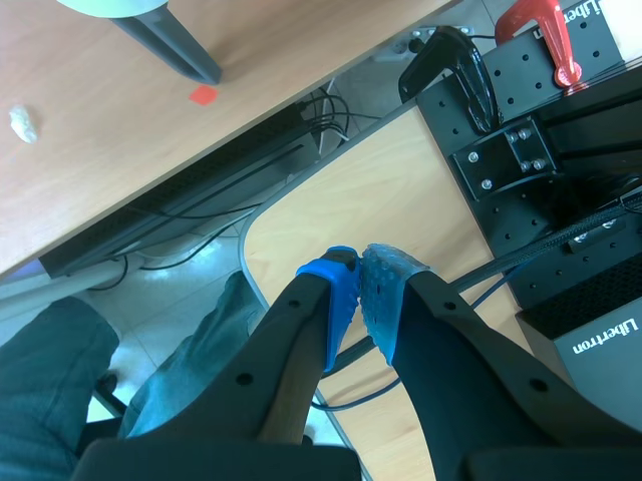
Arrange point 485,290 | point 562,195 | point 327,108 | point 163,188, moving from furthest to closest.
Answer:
1. point 327,108
2. point 163,188
3. point 485,290
4. point 562,195

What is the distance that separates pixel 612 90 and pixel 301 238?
28.3cm

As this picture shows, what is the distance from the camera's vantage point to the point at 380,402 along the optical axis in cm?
44.5

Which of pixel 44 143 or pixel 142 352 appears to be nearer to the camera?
pixel 44 143

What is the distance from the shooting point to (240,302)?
1000mm

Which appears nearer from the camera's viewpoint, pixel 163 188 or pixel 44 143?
pixel 44 143

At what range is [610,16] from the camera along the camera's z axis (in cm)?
38.1

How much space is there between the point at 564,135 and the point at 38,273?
30.63 inches

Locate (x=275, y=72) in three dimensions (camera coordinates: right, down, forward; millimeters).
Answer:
(-50, -182, 405)

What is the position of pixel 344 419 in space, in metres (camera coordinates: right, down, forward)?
(0.024, 0.196, 0.450)

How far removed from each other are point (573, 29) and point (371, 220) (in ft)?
0.878

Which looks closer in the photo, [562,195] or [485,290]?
[562,195]

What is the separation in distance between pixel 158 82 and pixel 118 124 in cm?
6.3

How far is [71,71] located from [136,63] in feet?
0.233

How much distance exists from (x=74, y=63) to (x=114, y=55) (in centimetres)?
4.4

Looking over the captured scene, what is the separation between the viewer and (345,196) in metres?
0.410

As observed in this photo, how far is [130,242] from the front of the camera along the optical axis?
0.677m

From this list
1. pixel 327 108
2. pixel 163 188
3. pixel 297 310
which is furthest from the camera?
pixel 327 108

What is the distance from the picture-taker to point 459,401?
3.18 inches

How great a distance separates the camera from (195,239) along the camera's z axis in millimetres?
1163

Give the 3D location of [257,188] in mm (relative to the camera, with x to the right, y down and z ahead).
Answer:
(-135, -120, 798)

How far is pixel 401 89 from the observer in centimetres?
52.6

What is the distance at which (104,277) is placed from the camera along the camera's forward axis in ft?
3.345
